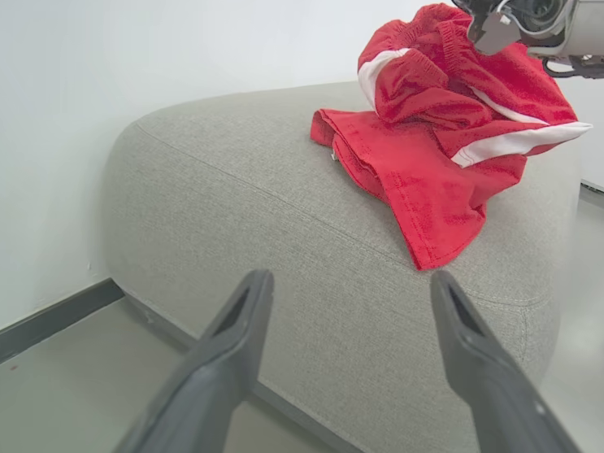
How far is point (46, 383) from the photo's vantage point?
0.554 metres

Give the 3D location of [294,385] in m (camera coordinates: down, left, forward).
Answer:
(0.182, 0.008, 0.440)

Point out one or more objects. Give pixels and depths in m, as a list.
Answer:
- seat (249, 193): 0.428 m
- clothing (444, 137): 0.406 m

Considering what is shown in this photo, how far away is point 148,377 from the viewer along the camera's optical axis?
585 millimetres

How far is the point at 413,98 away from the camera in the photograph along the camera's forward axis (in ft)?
1.373

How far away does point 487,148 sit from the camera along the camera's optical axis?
400 mm

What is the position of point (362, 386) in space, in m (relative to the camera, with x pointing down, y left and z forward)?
(0.165, -0.062, 0.388)

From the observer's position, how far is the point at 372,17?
992 mm

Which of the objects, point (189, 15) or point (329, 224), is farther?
point (189, 15)

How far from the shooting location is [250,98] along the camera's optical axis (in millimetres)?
622

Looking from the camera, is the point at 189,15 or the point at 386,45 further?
the point at 189,15

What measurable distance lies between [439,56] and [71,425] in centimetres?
62.4

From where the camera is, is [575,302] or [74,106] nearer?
[74,106]

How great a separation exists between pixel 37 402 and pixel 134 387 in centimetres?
11.7

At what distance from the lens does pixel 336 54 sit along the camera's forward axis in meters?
0.944

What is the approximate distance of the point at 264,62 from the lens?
76.5 centimetres

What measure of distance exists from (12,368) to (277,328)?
414 mm

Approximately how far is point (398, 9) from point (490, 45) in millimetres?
836
